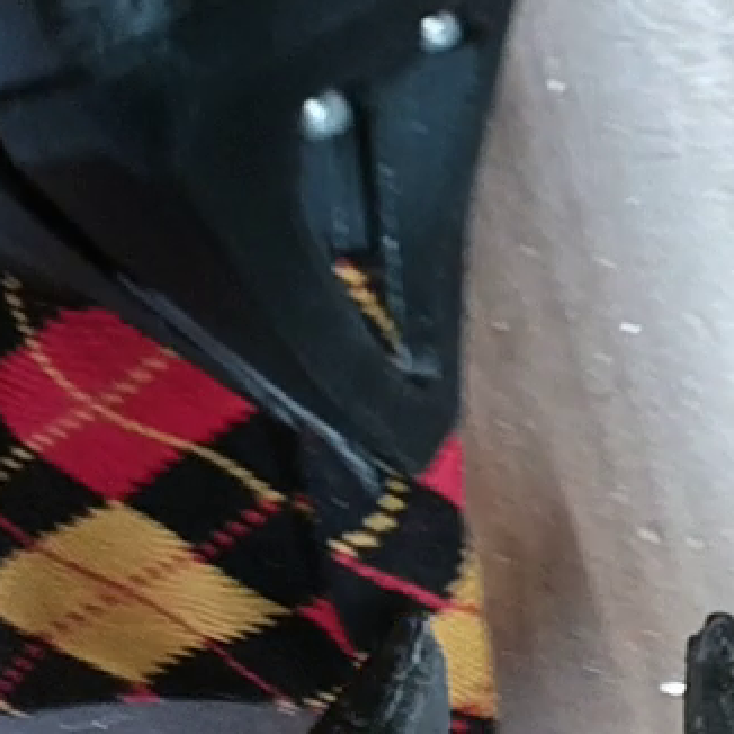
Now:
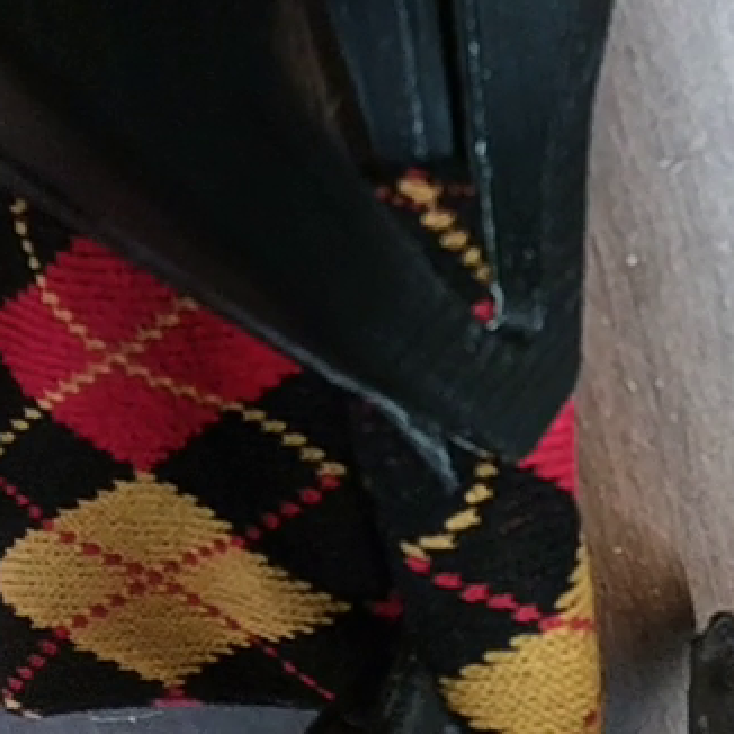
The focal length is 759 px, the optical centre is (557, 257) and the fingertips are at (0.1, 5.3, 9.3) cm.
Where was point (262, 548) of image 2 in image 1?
[216, 562]
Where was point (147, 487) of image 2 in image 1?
[117, 513]
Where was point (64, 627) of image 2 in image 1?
[47, 632]
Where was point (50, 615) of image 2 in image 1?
[35, 623]
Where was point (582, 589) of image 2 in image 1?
[476, 584]
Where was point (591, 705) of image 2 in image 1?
[487, 679]
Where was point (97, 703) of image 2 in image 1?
[76, 700]
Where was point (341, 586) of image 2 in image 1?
[281, 593]
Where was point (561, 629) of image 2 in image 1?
[462, 613]
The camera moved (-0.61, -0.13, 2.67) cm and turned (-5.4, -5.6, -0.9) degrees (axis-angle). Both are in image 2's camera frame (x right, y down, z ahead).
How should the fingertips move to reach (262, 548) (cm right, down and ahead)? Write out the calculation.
In image 1: (216, 562)
Lens distortion: too large to triangulate
Estimated depth ≈ 9.3 cm
Right of the camera ≈ -4.0 cm
Down from the camera ≈ 4.0 cm
From the fingertips = (right, down, depth) − fingertips = (-4.0, 4.0, 9.3) − (0.1, 5.3, 9.3) = (-4.1, -1.3, 0.0) cm
Between the fingers? maybe
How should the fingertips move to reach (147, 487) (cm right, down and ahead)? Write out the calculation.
In image 1: (117, 513)
Lens distortion: too large to triangulate
Estimated depth ≈ 9.3 cm
Right of the camera ≈ -5.8 cm
Down from the camera ≈ 3.2 cm
From the fingertips = (right, down, depth) − fingertips = (-5.8, 3.2, 9.3) − (0.1, 5.3, 9.3) = (-5.9, -2.1, 0.0) cm
Between the fingers? no
